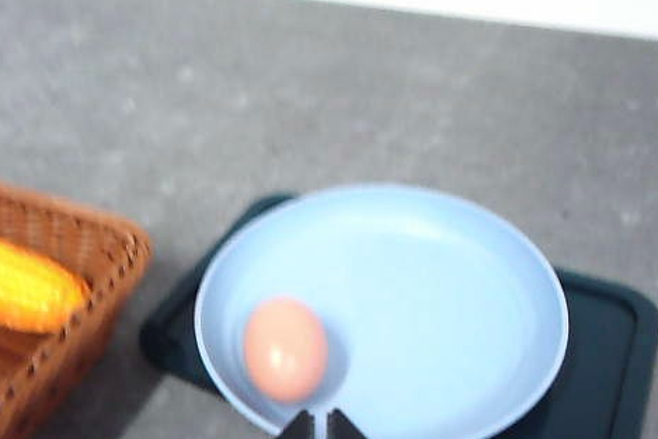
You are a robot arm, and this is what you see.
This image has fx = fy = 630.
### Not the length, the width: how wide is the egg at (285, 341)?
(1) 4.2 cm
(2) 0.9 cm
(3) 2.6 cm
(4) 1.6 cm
1

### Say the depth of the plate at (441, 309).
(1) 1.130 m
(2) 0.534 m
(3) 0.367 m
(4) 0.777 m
3

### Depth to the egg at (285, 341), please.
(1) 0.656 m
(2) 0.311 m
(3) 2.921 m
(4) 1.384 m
2

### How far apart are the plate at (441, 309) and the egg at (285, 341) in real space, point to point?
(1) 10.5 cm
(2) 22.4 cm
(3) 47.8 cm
1

